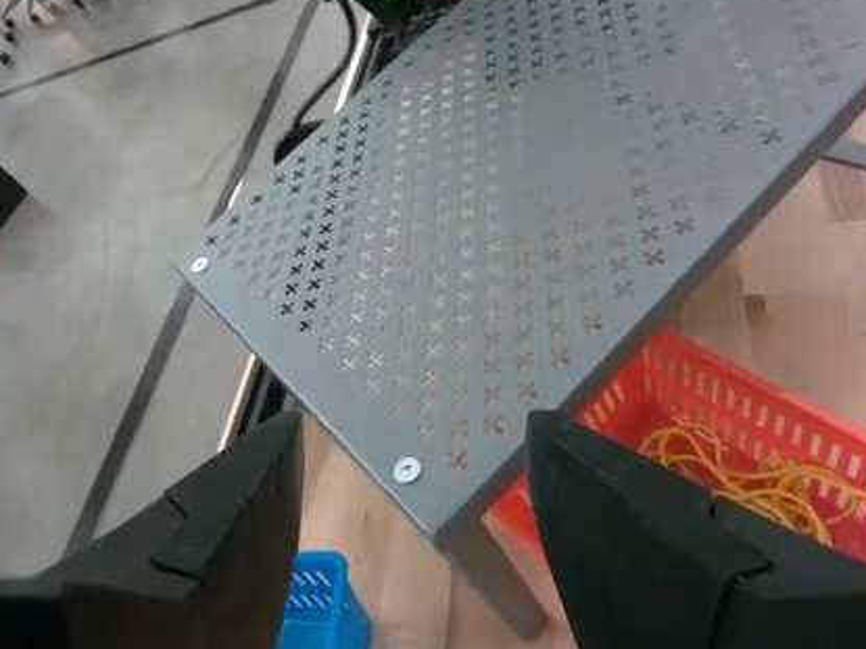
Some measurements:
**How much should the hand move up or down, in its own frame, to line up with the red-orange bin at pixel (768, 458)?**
0.096 metres down

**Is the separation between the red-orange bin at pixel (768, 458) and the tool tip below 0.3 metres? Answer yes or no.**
yes

